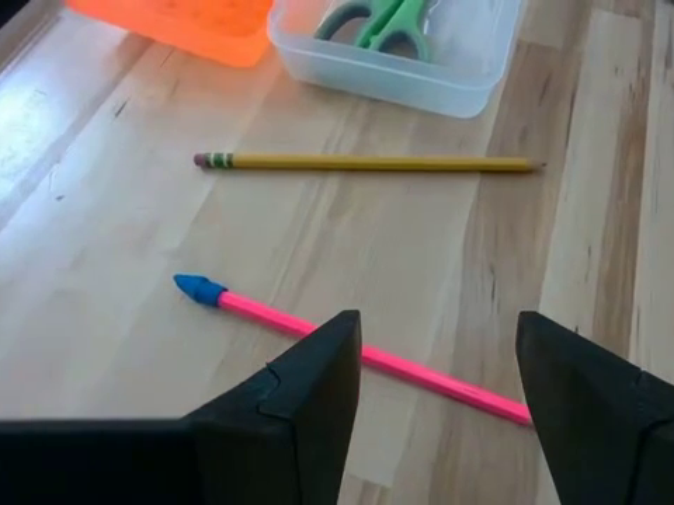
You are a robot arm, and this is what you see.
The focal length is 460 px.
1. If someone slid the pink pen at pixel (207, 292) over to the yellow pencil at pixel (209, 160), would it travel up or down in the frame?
up
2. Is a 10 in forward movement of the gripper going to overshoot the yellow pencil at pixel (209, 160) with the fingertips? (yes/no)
yes
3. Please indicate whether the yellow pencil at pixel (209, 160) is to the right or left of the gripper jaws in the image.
left
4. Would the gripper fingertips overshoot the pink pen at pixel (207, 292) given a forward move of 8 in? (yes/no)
yes
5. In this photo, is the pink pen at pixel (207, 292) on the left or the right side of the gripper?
left
